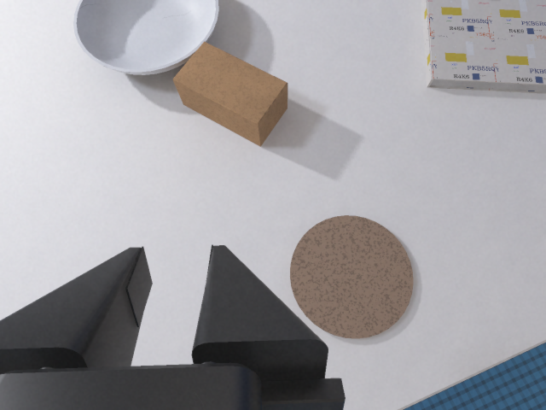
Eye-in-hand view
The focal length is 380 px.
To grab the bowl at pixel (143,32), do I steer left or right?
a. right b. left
b
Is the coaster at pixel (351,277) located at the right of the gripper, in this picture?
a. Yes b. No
a
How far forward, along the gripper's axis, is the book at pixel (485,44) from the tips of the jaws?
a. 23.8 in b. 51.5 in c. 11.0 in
c
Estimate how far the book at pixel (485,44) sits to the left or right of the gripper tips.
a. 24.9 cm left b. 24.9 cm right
b
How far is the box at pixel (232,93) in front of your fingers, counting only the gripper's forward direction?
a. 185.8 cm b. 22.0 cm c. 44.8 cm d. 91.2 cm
b
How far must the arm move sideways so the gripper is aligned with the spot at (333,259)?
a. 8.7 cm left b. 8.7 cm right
b
